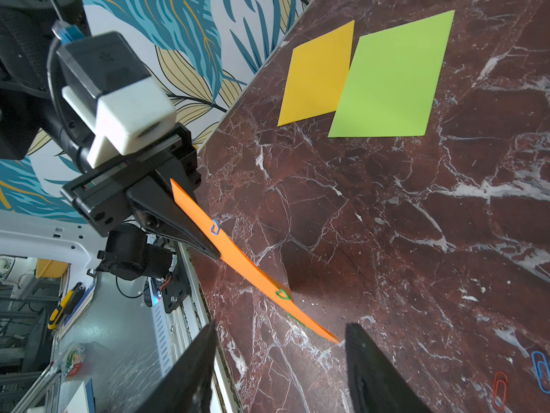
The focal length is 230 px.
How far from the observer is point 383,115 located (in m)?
0.360

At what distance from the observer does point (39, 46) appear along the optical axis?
0.151m

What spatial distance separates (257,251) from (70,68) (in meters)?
0.340

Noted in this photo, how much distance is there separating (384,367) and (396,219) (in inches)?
10.38

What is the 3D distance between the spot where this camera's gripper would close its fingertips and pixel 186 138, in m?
0.178

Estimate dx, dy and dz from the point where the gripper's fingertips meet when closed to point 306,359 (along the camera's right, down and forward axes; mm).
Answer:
(40, 138, 210)

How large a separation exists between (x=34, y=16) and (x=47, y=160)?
60.5 cm

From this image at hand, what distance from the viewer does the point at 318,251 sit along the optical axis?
1.143ft

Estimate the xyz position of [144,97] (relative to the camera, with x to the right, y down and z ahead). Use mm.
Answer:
(-67, -53, 120)

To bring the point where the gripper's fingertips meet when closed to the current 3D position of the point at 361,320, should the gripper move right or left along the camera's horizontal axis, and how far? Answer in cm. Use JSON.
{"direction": "right", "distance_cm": 10.4}

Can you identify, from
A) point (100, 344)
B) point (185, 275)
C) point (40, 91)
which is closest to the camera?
point (40, 91)

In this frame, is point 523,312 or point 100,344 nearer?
point 523,312

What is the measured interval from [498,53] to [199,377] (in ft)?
1.484

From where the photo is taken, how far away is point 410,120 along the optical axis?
0.333m

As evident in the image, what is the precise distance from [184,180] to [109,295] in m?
0.650

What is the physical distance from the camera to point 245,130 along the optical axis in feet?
1.845

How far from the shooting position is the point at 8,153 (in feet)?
0.634

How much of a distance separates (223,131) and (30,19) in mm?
489

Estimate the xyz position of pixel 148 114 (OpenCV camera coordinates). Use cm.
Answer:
(-6.5, -4.4, 12.0)

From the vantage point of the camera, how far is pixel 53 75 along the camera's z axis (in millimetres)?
146

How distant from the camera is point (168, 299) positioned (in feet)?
1.613

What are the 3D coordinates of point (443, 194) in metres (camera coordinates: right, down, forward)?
(0.205, -0.014, 0.278)

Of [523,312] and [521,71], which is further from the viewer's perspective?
[521,71]

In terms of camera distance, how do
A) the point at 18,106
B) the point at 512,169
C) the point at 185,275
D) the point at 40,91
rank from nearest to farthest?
the point at 40,91, the point at 18,106, the point at 512,169, the point at 185,275

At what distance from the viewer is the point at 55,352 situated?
2.355 feet

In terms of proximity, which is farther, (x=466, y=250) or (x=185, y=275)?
(x=185, y=275)

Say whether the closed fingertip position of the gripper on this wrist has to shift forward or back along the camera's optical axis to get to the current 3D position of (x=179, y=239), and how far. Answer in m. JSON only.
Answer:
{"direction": "forward", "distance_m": 0.111}
